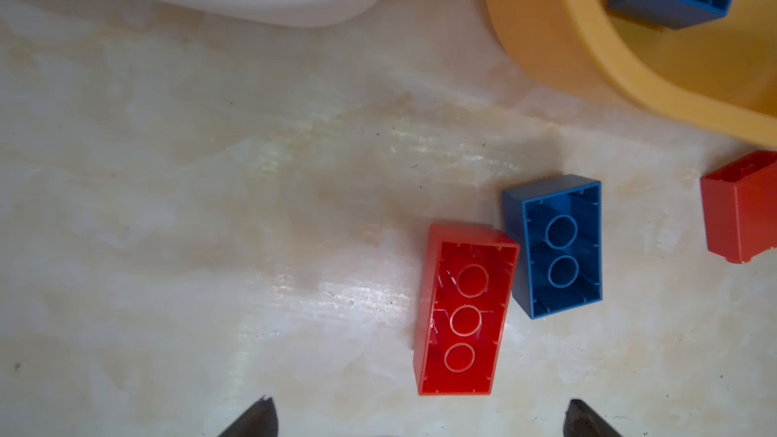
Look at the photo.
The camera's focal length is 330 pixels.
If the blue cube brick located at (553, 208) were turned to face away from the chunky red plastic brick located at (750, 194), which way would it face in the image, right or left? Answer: left
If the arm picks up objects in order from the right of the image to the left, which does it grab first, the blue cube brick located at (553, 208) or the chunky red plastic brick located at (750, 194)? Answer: the chunky red plastic brick
